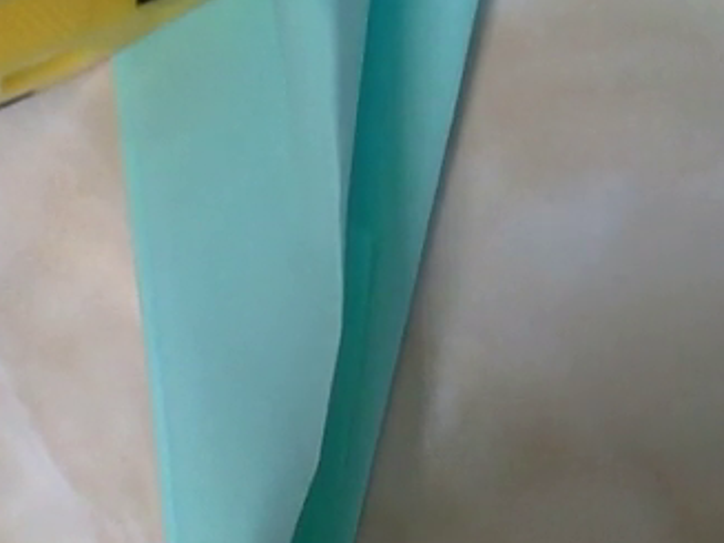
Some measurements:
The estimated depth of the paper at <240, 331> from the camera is 9.9 cm.
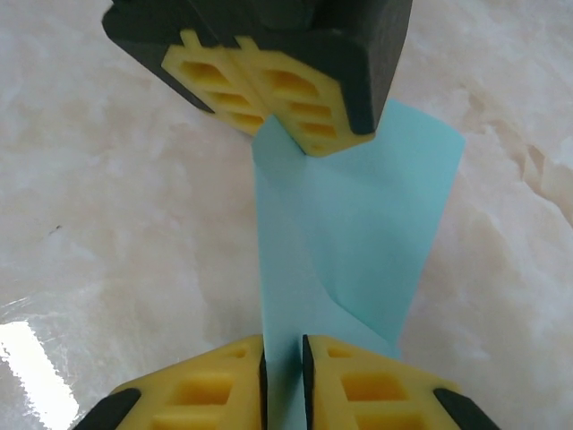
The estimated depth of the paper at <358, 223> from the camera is 13.2 cm.
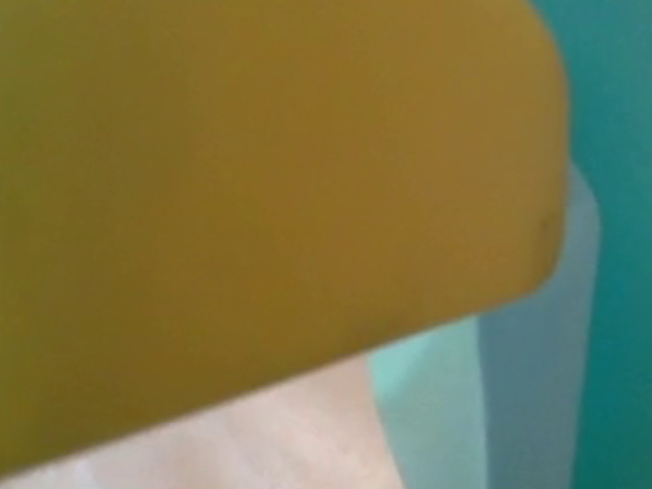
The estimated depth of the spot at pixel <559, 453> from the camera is 8.9 cm.
